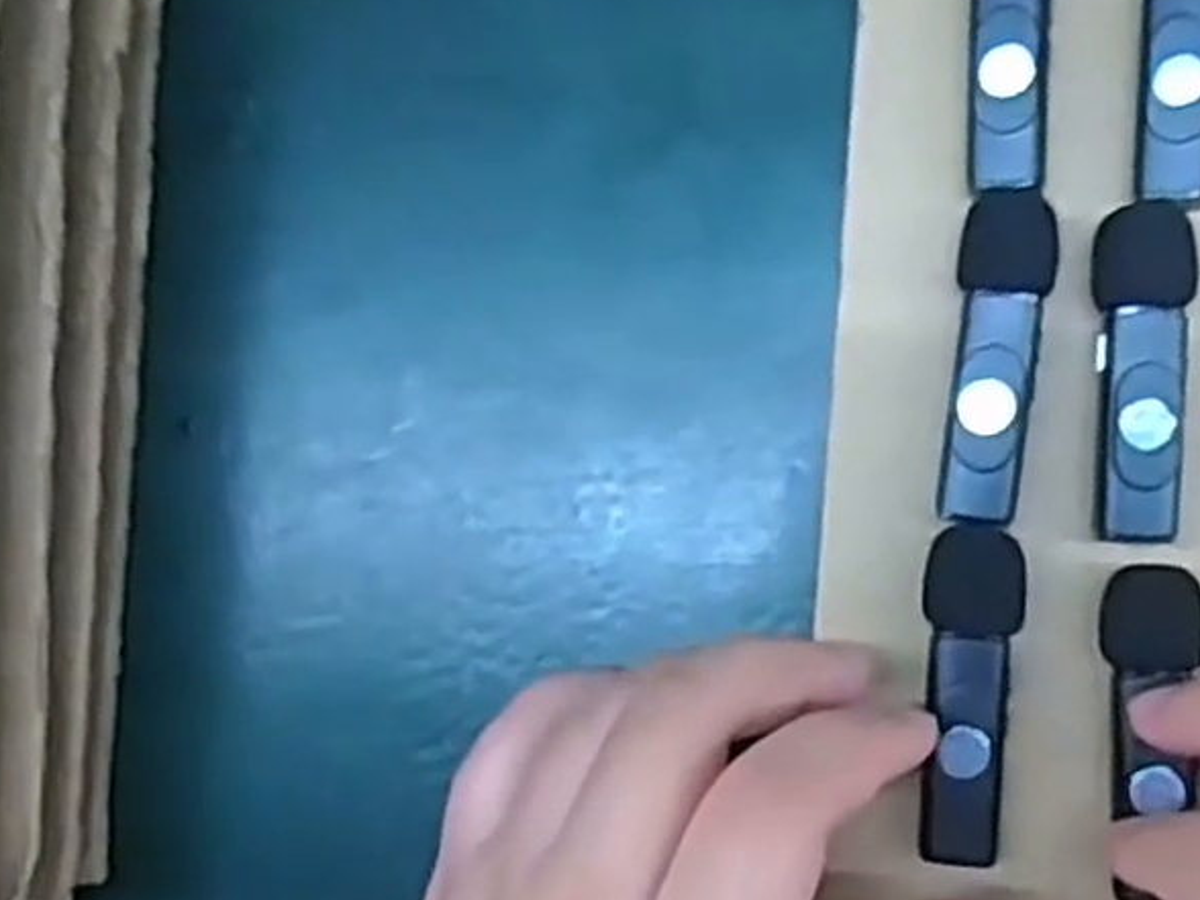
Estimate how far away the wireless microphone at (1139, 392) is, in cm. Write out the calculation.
Edge pixels: (1144, 201), (1144, 543)
Physical span across the view: about 6.7 cm
Span in the image = 543 - 201 = 342 px
Focal length: about 1390 px
Depth = focal length * physical span / span in the image = 1390 * 6.7 / 342 = 27.2 cm
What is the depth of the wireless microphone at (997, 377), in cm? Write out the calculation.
Edge pixels: (1014, 191), (983, 524)
Physical span across the view: about 6.6 cm
Span in the image = sqrt((1014 - 983)^2 + (524 - 191)^2) = 334 px
Depth = focal length * physical span / span in the image = 1390 * 6.6 / 334 = 27.5 cm
